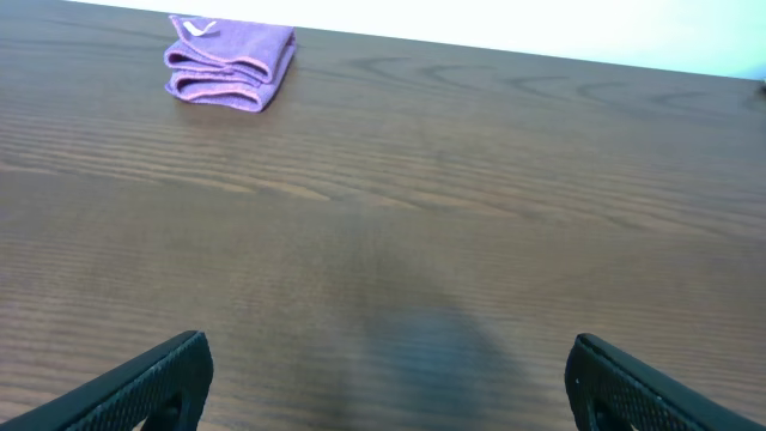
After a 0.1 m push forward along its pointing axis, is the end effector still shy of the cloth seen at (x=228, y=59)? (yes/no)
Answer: Yes
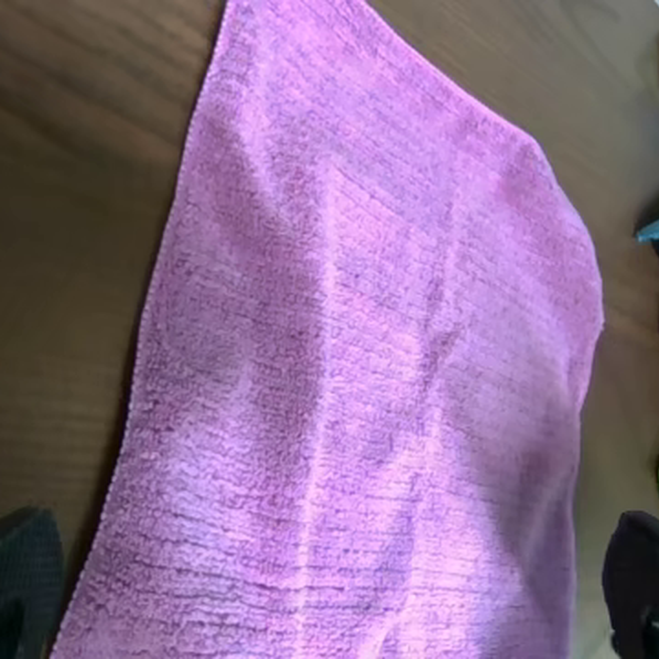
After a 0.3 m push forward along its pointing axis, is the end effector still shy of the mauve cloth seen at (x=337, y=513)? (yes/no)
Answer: No
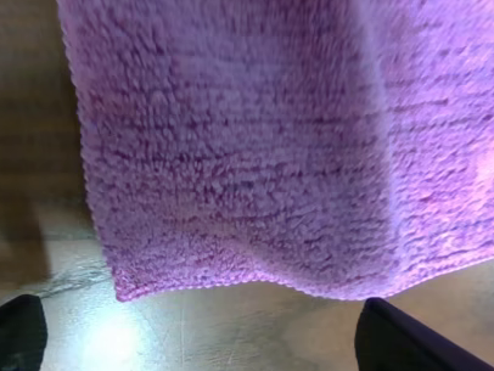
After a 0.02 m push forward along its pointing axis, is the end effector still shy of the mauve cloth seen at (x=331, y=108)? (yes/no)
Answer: Yes
